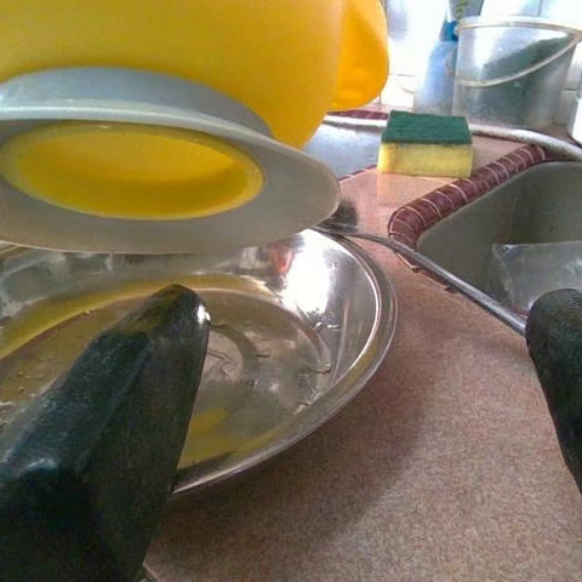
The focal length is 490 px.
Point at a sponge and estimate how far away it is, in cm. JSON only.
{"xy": [422, 144], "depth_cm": 35.2}
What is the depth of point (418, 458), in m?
0.13
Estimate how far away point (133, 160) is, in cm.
11.4
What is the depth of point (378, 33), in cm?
13.7
